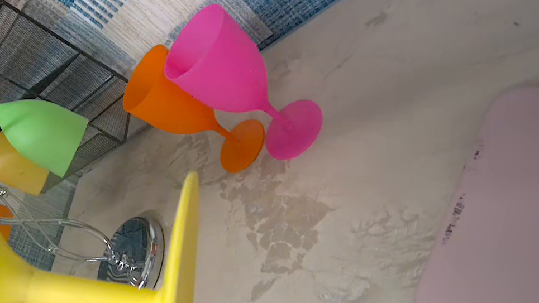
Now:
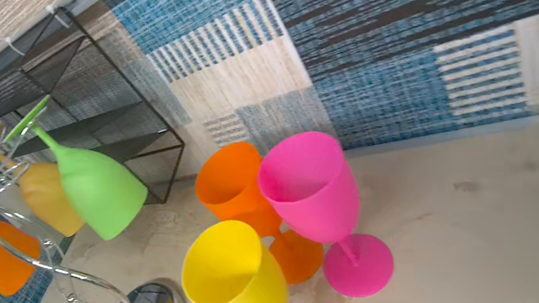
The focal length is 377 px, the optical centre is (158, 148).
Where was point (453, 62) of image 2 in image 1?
out of view
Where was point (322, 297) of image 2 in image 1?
[267, 169]
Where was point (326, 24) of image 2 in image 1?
out of view
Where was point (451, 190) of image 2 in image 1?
[363, 29]
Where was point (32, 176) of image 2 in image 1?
out of view
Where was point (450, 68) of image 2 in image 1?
out of view
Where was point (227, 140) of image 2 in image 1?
hidden
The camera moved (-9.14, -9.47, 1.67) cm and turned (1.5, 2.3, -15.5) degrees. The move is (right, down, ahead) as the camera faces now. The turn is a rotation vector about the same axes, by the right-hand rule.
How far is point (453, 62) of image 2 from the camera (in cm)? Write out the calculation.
In image 1: out of view, so can't triangulate
Depth by eye ≈ 44.4 cm
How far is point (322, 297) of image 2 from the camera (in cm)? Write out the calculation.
In image 1: (267, 169)
Lens distortion: small, but non-square pixels can throw off triangulation
Depth by eye ≈ 44.2 cm
